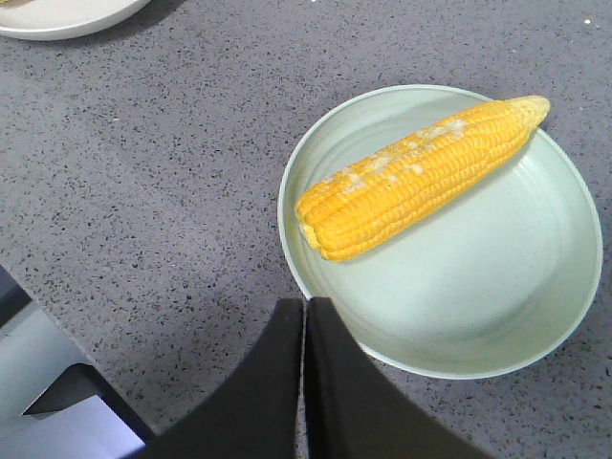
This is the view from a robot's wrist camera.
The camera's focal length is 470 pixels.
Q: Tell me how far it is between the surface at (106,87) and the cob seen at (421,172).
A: approx. 235 mm
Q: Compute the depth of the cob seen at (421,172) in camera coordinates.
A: approx. 271 mm
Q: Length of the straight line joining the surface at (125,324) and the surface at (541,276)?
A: approx. 248 mm
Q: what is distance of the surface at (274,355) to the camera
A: approx. 88 mm
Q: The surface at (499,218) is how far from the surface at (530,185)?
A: approx. 33 mm
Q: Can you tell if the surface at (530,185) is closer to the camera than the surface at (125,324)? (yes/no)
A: no
